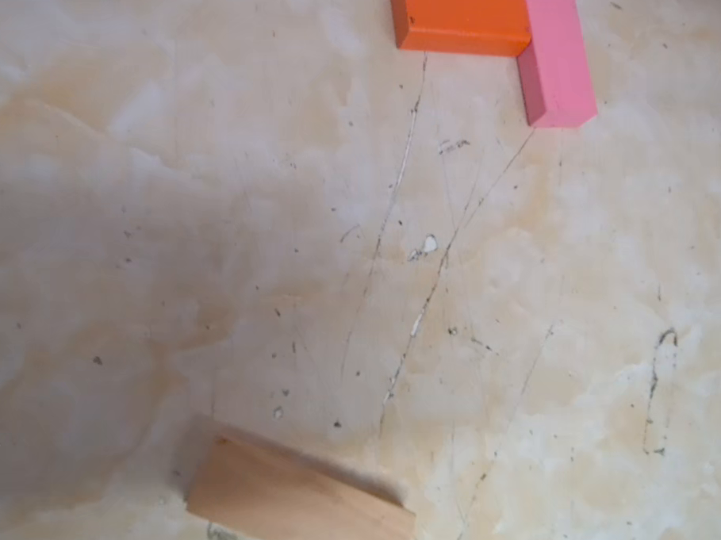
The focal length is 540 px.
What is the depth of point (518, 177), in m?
0.246
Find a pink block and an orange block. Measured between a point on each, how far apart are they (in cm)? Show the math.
Pink block: pixel (551, 63), depth ≈ 24.4 cm
Orange block: pixel (451, 11), depth ≈ 23.1 cm
Offset in the image plane ≈ 5.0 cm
Depth offset = 24.4 - 23.1 = 1.3 cm
Total distance = √(offset in the image plane² + depth offset²) = √(5.0² + 1.3²) = 5.2 cm
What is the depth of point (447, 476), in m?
0.212
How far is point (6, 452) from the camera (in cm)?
16.7
